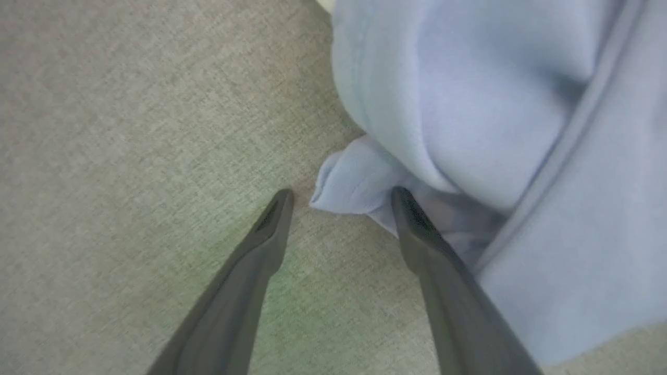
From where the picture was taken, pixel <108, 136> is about 8.9 cm away.
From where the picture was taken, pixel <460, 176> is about 8.0 cm away.
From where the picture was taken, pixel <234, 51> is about 8.6 cm away.
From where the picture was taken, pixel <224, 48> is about 8.6 cm away.
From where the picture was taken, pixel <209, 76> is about 8.7 cm away.
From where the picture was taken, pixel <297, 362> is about 10.8 cm away.
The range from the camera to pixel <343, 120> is 9.2 cm.
